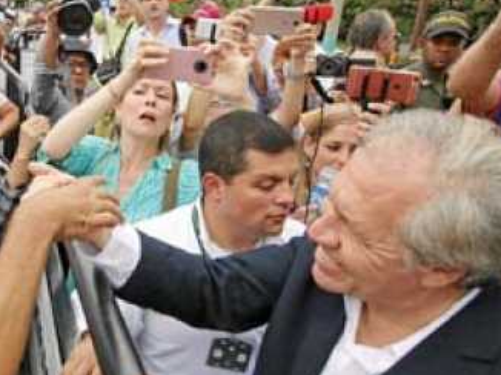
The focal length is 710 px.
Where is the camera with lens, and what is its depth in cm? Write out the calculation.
Position in the image: (338, 65)
Edge pixels: (315, 66), (374, 62)
Apparent size = sqrt((374 - 315)^2 + (66 - 62)^2) = 59 px
Real size: about 16.2 cm
Distance from the camera = focal length * real size / apparent size = 710 * 16.2 / 59 = 194.9 cm
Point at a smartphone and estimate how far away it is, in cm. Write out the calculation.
Position in the image: (383, 85)
Edge pixels: (346, 83), (420, 86)
Apparent size = sqrt((420 - 346)^2 + (86 - 83)^2) = 74 px
Real size: about 13.0 cm
Distance from the camera = focal length * real size / apparent size = 710 * 13.0 / 74 = 124.7 cm
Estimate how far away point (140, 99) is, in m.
1.471
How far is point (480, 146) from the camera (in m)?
0.724
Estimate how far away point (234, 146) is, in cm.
112.1
